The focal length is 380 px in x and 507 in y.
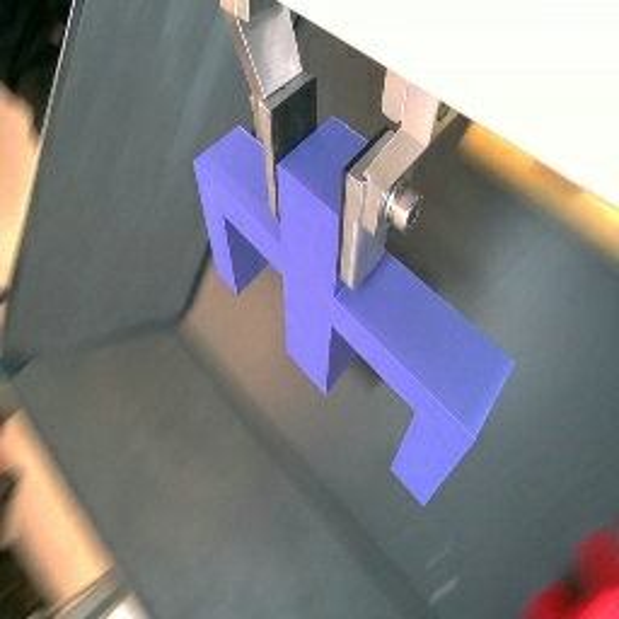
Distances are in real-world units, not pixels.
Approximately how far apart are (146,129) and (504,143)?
0.38 m

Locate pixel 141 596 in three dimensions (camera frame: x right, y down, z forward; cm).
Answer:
(-17.9, 23.9, 41.4)

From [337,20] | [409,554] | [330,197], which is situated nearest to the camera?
[337,20]

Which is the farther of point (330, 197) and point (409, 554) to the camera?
point (409, 554)

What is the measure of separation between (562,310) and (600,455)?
10.7 centimetres

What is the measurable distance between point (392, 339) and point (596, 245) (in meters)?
0.31

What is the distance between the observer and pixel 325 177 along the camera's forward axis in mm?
135

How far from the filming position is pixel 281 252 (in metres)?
0.16

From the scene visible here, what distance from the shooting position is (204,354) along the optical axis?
1.769 ft

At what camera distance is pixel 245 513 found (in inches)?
17.99

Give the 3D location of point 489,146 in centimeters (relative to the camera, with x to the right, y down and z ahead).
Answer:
(16.6, -10.8, 33.2)

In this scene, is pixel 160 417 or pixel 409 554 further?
pixel 160 417

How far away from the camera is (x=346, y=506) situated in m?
0.46

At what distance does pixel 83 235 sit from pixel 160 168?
0.388 ft

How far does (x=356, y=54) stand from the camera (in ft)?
1.37

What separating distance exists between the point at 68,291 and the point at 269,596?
15.11 inches

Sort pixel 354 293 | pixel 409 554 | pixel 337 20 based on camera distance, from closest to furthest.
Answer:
1. pixel 337 20
2. pixel 354 293
3. pixel 409 554

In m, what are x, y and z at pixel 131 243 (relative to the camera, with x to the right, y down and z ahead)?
(-0.223, -0.065, 0.490)

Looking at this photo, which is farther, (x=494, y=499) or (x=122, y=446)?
(x=122, y=446)

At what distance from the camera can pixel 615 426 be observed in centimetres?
34.2

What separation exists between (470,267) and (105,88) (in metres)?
0.42

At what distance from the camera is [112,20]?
1.250 ft

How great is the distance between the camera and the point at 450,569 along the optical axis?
41.3 cm
